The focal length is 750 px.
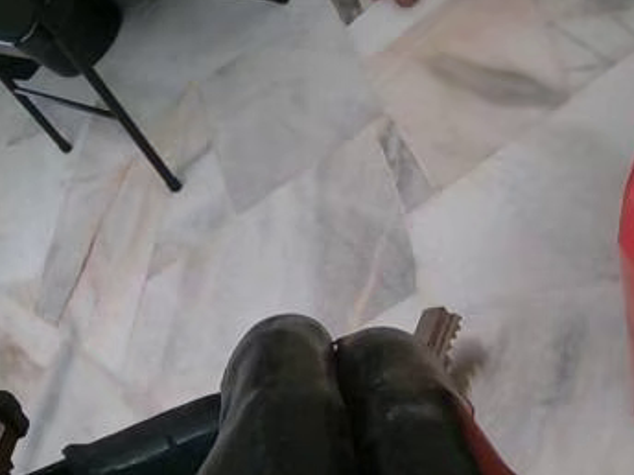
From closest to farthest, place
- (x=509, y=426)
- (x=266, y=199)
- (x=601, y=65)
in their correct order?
(x=509, y=426) < (x=601, y=65) < (x=266, y=199)

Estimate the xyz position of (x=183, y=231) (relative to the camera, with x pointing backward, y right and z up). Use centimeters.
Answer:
(-137.9, -25.2, 1.1)

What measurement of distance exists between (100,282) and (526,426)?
0.91 metres

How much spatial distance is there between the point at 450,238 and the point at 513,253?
97mm

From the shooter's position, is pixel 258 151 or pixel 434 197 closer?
pixel 434 197

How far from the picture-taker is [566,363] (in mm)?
901

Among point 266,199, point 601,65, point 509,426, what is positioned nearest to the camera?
point 509,426

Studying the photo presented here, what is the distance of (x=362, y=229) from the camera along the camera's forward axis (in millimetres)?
1155

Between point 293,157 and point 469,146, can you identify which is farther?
point 293,157

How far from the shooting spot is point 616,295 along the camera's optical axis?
0.91 m

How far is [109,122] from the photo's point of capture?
1.67 m

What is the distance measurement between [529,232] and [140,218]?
2.589 feet

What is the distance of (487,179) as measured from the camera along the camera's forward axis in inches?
42.35

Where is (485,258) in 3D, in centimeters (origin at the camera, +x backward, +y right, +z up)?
(-102.2, 22.9, -3.0)

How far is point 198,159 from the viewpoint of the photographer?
4.724ft

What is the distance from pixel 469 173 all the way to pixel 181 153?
622mm

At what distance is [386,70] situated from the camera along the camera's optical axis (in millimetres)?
1269

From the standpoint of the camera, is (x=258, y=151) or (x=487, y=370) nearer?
(x=487, y=370)

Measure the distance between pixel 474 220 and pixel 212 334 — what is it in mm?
475

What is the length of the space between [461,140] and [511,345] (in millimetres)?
336

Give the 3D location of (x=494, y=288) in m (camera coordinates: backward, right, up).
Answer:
(-0.995, 0.236, -0.069)

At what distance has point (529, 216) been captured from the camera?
101.6cm

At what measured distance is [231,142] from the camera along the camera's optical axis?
141.0cm
